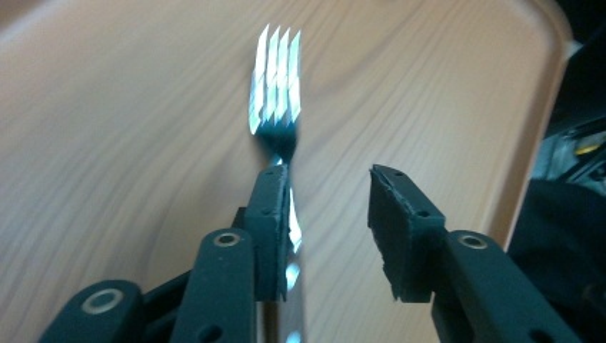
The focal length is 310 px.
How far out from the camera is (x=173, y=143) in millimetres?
141

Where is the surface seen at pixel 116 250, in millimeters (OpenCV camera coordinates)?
(-75, 32, 124)

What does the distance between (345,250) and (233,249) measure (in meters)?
0.099

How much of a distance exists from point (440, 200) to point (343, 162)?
66 mm

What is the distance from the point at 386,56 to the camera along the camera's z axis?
196 millimetres

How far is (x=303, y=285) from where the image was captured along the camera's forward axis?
0.476ft

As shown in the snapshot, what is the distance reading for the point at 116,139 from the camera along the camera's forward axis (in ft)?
0.440

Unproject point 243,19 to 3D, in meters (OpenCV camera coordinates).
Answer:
(-0.032, -0.084, 0.170)

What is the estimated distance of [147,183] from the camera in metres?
0.134

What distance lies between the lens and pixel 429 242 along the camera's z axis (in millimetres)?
74

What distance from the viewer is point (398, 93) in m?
0.192

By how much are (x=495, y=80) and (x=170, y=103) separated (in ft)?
0.727

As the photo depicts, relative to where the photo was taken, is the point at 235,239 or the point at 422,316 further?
the point at 422,316

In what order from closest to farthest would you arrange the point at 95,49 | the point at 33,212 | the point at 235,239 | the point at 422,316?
the point at 235,239
the point at 33,212
the point at 95,49
the point at 422,316

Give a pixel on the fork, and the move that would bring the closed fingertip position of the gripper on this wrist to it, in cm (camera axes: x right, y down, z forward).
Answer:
(276, 86), offset (-2.4, -5.2, 5.3)

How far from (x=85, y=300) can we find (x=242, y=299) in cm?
2.8

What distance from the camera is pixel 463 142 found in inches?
7.92

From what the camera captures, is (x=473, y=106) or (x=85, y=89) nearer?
(x=85, y=89)
